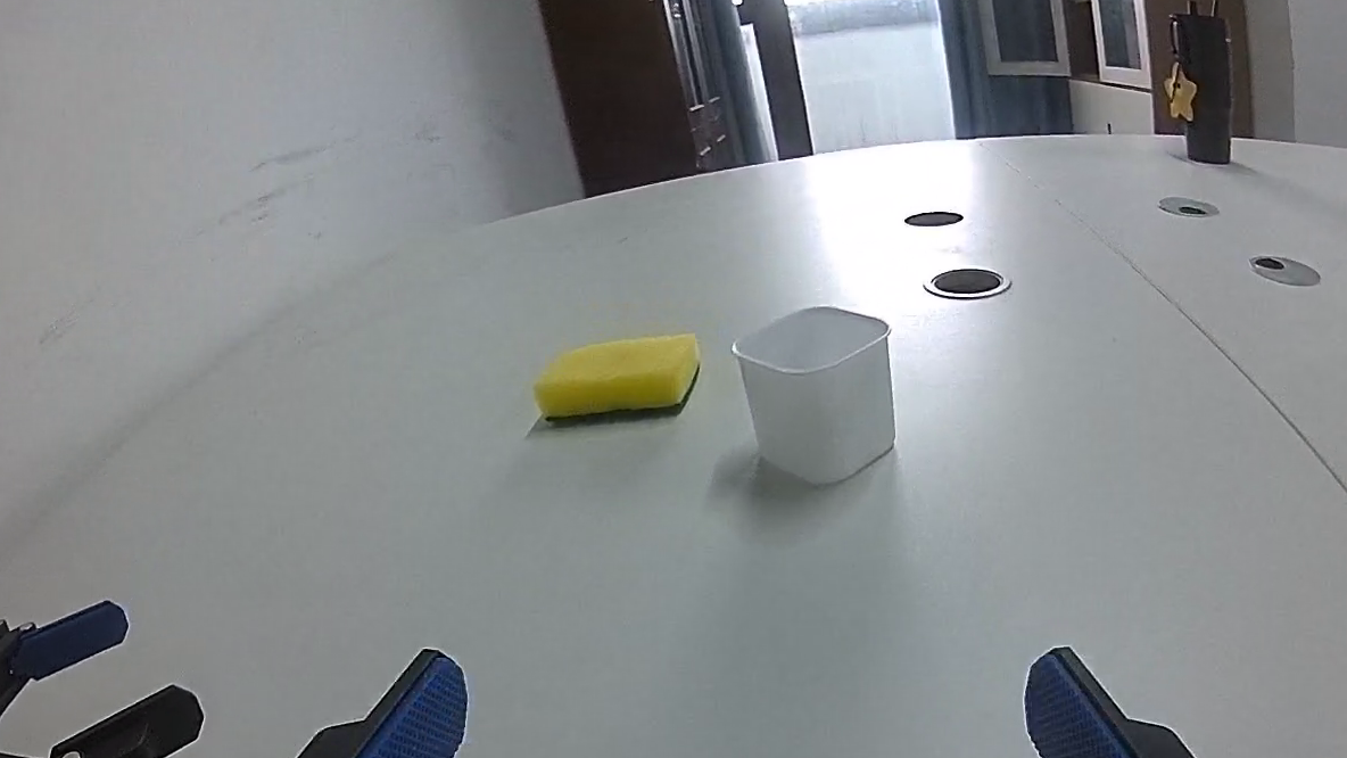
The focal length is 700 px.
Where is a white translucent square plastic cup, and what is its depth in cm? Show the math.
Location: (819, 405)
Endpoints: (749, 414), (892, 378)
Apparent size = √((892 - 749)² + (414 - 378)²) = 147 px
True size ≈ 6.7 cm
Depth = focal length · true size / apparent size = 700 · 6.7 / 147 = 31.9 cm
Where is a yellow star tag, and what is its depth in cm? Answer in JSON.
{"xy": [1181, 93], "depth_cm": 72.0}
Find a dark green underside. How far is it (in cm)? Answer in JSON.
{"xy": [676, 409], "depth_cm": 40.8}
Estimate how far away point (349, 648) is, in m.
0.277
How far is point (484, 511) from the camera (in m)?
0.355
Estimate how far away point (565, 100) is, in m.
2.269
